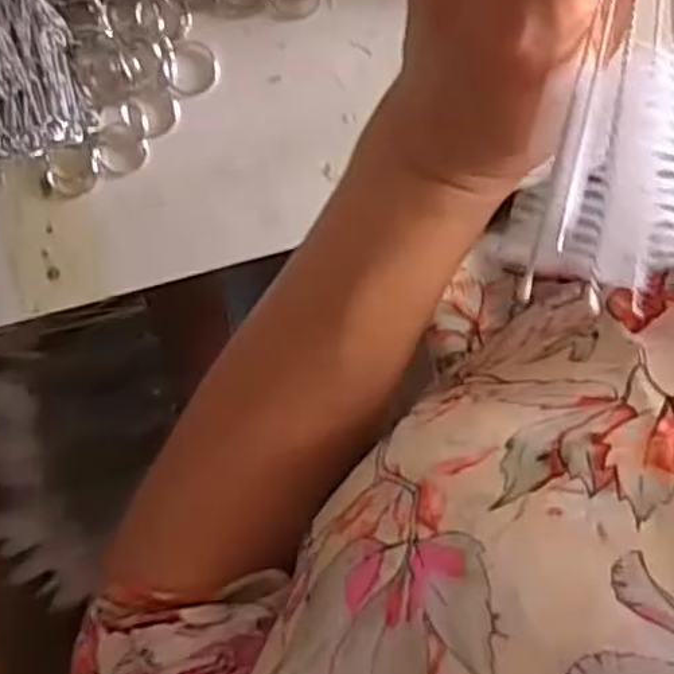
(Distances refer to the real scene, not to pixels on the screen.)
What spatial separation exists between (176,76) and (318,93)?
6.6 cm

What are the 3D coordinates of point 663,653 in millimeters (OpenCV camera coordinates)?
(63, 59, 172)

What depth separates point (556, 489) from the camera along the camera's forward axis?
212 mm

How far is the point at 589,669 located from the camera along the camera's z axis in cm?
17.7

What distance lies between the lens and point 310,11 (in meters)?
0.36

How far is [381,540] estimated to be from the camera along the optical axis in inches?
9.06

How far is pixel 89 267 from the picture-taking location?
1.299 feet

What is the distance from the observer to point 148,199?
386 millimetres

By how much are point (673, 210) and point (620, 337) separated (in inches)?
2.88

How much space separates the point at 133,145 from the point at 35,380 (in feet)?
1.82

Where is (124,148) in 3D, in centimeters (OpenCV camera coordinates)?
(-9.9, -9.0, 37.9)

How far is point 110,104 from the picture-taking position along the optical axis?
0.37 meters

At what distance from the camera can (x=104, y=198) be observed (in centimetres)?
38.7

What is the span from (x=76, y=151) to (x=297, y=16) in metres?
0.12

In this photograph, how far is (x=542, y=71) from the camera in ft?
0.65

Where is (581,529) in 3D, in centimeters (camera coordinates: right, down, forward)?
(5.6, 4.2, 20.1)
